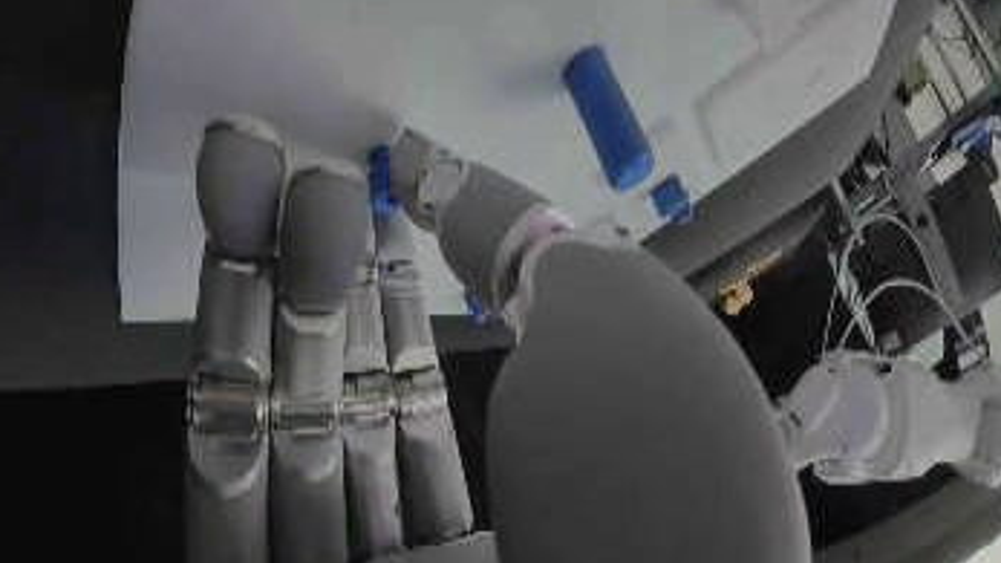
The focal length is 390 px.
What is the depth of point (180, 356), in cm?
22.0
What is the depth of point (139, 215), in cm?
10.4
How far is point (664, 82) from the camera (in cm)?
15.4
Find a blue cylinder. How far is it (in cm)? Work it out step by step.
Position in the image: (610, 119)
Endpoints: (579, 52), (638, 184)
Apparent size = sqrt((638 - 579)^2 + (184 - 52)^2) = 145 px
Actual size: about 4.0 cm
Depth = focal length * actual size / apparent size = 390 * 4.0 / 145 = 10.8 cm
